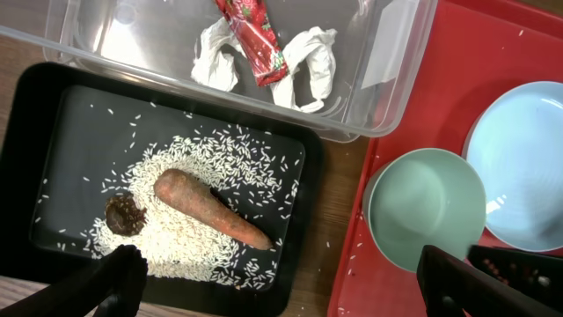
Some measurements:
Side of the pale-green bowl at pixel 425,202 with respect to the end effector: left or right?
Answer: I'd say right.
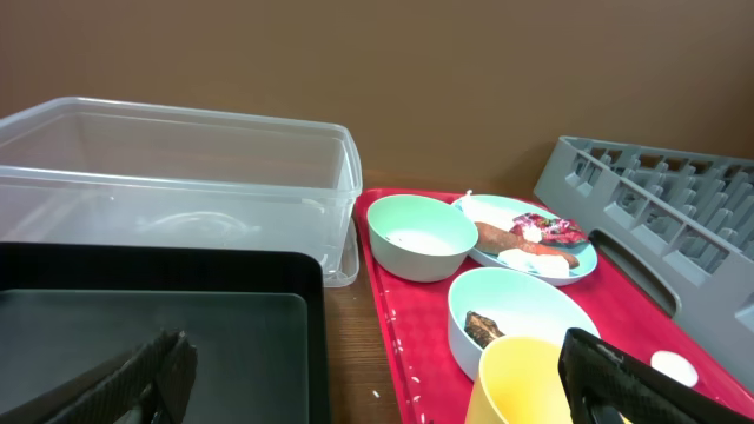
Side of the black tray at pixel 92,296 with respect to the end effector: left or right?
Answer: I'd say left.
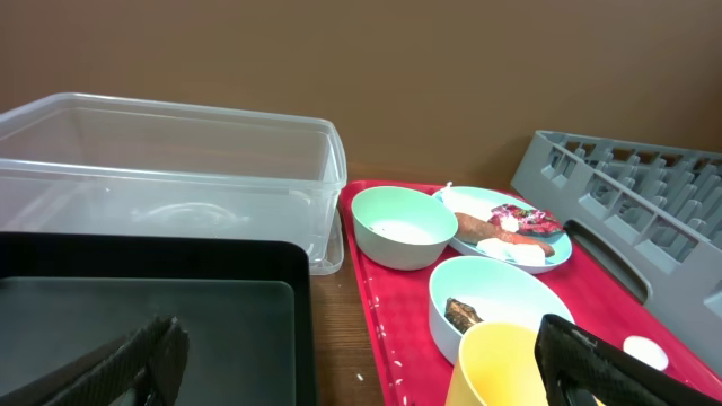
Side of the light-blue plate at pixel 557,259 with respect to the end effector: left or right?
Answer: I'd say right.
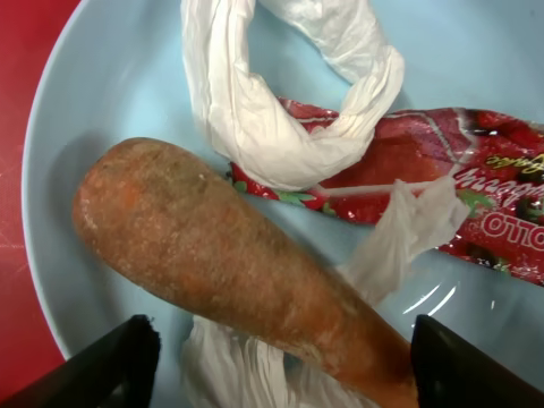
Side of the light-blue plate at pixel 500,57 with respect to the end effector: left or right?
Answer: I'd say right.
